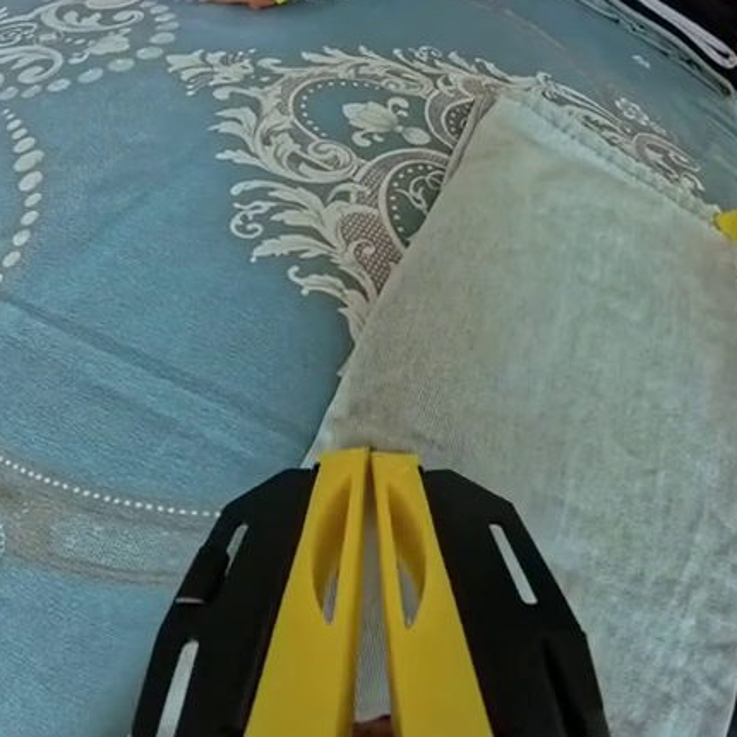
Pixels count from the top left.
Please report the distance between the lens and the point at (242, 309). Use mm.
approx. 283 mm
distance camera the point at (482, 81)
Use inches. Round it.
approx. 17 in
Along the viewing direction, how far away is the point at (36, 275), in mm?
approx. 272 mm
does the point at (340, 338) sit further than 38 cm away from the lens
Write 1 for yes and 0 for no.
0
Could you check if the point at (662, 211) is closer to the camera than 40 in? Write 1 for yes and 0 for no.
1
